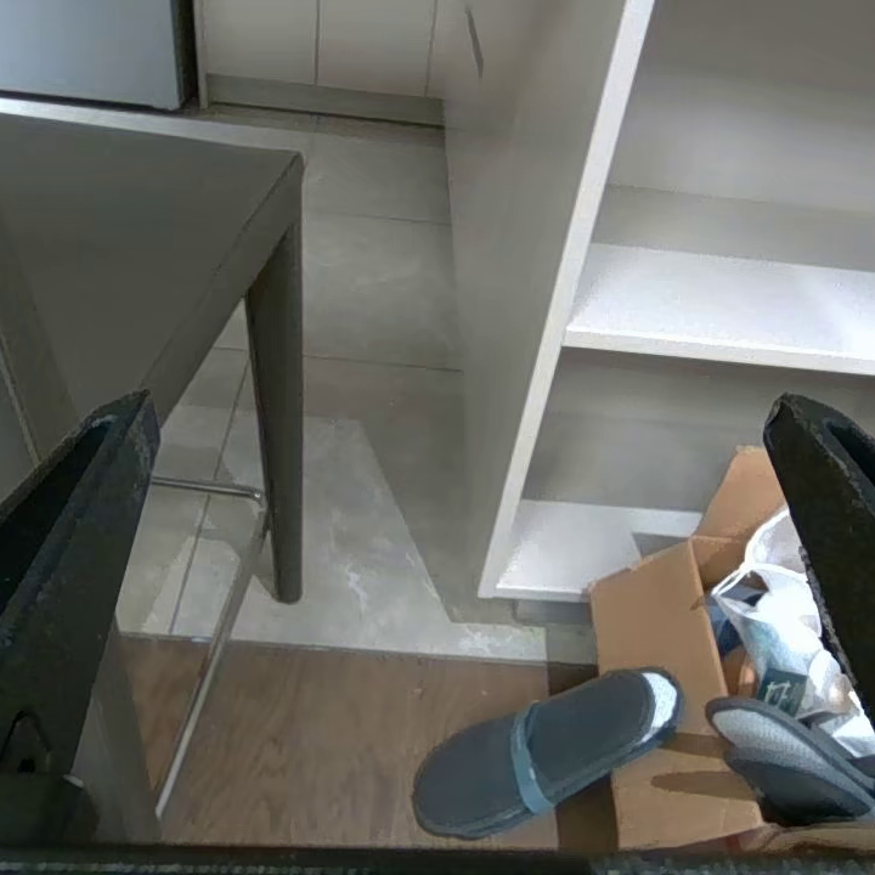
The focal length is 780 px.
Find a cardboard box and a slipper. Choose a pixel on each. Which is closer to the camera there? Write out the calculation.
Cardboard box: pixel (683, 800), depth ≈ 61.2 cm
Slipper: pixel (528, 757), depth ≈ 70.2 cm
Compare the depths: 61.2 < 70.2
Answer: cardboard box
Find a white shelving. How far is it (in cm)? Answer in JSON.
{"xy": [824, 301], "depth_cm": 71.5}
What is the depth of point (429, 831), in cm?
73.7
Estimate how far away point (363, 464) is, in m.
1.134
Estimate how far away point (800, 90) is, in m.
0.815
